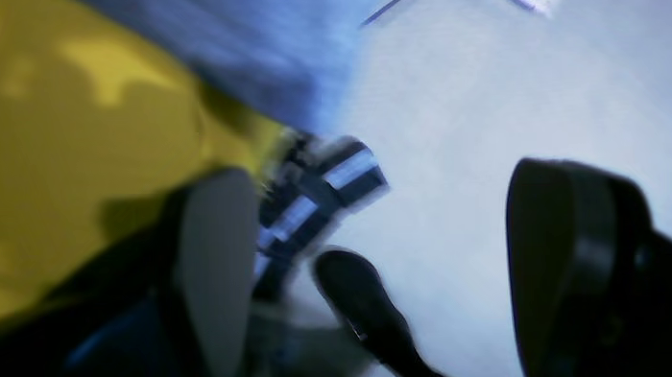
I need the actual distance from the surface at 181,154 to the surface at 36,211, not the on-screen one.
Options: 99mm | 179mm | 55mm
55mm
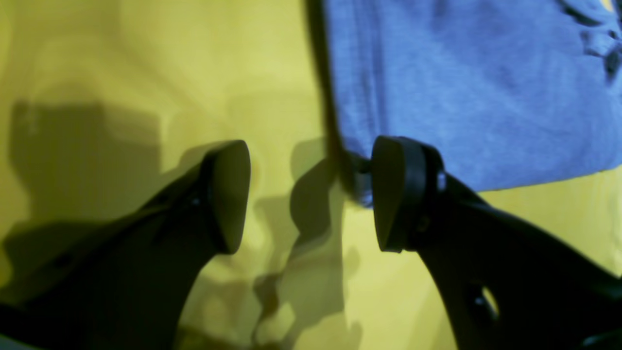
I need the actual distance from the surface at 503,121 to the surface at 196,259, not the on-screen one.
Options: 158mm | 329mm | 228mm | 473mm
228mm
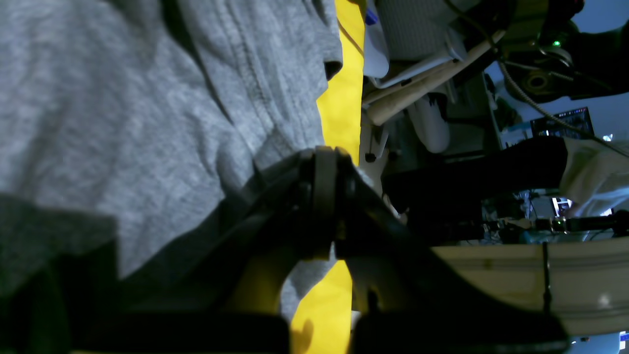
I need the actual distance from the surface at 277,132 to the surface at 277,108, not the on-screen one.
12mm.
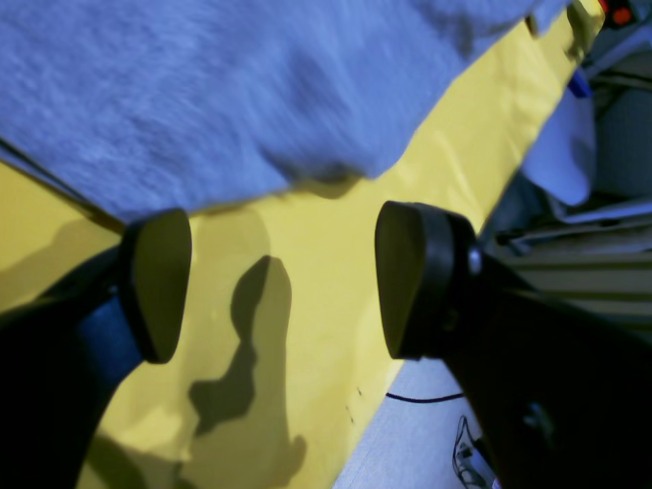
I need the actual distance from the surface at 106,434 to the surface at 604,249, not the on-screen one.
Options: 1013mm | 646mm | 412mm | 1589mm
1589mm
